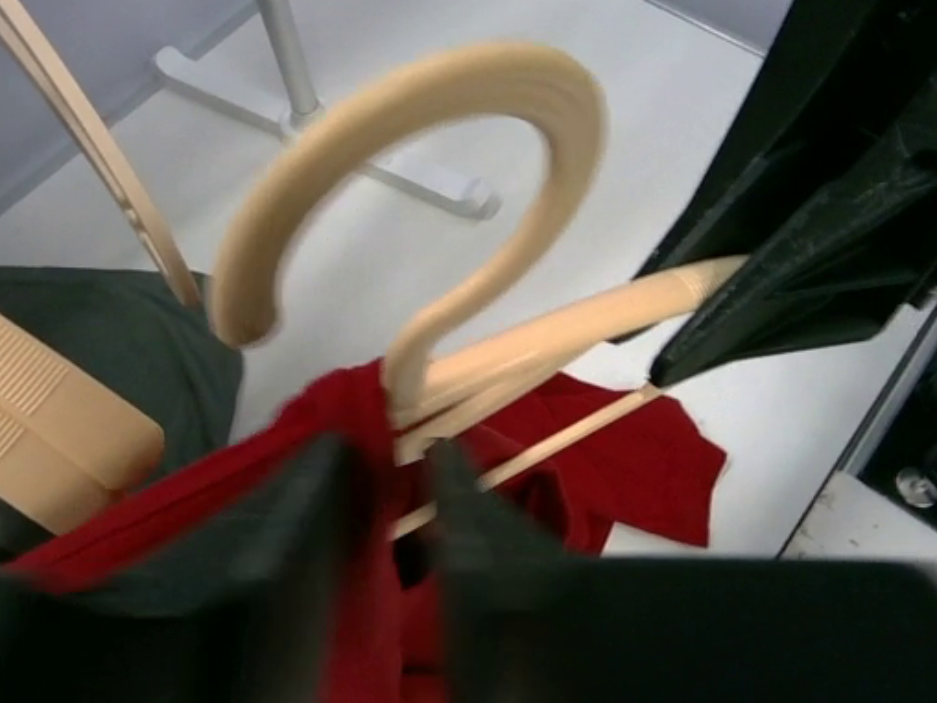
Relative to my fingers, the t-shirt at pixel (600, 458) is on my right.
Projected onto the approach axis, the distance from the fingertips to the t-shirt at pixel (600, 458) comes to 20 cm.
